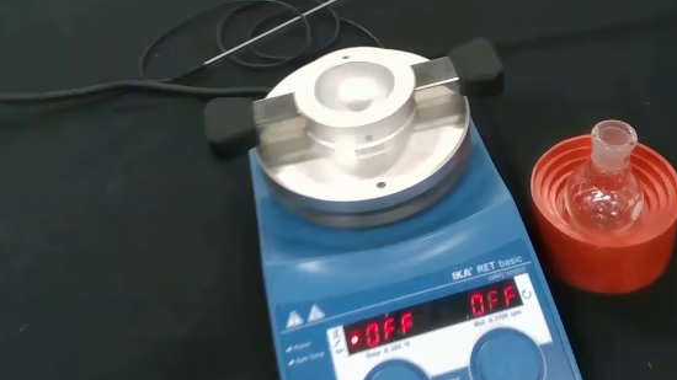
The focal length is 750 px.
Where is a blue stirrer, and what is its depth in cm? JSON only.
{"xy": [394, 281], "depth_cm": 43.8}
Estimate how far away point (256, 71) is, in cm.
68.4
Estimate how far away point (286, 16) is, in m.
0.747
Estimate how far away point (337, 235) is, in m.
0.459
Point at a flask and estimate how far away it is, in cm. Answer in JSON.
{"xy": [606, 188], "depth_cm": 46.9}
